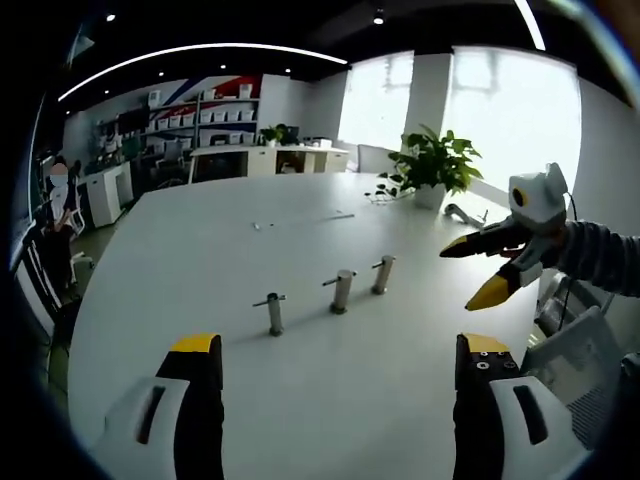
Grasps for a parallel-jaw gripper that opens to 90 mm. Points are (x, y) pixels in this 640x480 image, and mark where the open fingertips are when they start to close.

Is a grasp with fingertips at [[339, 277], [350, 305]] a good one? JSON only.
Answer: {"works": true}

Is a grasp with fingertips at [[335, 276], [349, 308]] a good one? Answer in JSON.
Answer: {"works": true}

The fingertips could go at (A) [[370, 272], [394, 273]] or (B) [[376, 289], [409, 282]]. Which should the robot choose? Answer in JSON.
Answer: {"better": "A", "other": "misses"}

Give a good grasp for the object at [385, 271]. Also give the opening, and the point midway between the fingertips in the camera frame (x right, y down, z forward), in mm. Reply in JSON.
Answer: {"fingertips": [[373, 275], [393, 273]], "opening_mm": 38, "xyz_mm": [81, 48, 334]}

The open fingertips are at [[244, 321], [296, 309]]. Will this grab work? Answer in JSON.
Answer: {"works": true}

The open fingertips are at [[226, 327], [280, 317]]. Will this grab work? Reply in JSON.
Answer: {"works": false, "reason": "finger_hits_object"}

